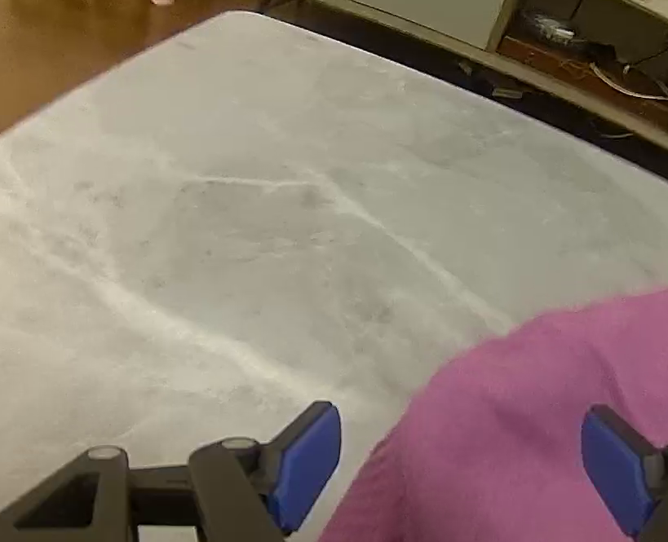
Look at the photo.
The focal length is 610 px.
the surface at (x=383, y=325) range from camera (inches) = 11.5
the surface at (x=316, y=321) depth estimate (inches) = 11.3
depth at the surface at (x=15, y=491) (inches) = 7.7
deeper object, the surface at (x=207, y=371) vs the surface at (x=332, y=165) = surface at (x=332, y=165)
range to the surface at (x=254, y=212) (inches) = 13.1
